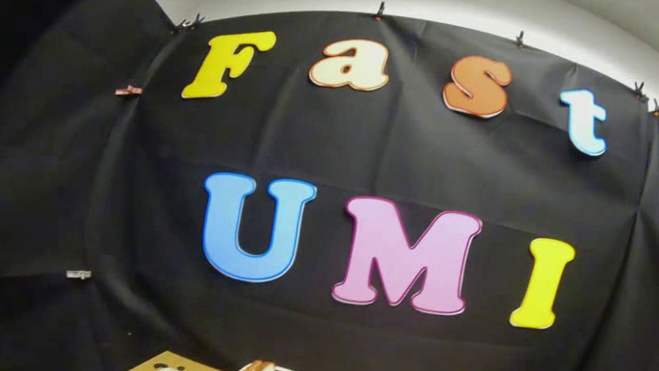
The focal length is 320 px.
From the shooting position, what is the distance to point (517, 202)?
714 millimetres

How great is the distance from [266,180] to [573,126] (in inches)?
35.22

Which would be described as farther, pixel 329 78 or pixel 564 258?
pixel 329 78

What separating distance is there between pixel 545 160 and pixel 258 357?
1.04 meters

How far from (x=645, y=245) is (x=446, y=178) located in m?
0.70

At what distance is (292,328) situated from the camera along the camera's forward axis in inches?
29.89

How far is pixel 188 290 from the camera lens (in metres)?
0.84

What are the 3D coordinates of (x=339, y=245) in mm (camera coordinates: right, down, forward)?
(23, 169, 775)

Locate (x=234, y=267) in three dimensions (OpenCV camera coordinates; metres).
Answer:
(-0.269, 0.236, 0.815)

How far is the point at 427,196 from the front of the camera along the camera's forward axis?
0.76m

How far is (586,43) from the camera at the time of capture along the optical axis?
81.5 cm

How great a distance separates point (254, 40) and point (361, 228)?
798 mm

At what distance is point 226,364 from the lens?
0.78m

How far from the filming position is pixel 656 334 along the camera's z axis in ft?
1.38

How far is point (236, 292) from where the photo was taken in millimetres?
805

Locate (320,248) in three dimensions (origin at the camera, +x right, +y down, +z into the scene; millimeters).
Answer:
(-26, 177, 783)

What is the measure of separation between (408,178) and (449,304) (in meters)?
0.39

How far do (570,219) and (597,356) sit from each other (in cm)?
53.2

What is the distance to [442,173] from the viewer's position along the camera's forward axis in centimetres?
76.3

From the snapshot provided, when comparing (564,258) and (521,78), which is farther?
(521,78)
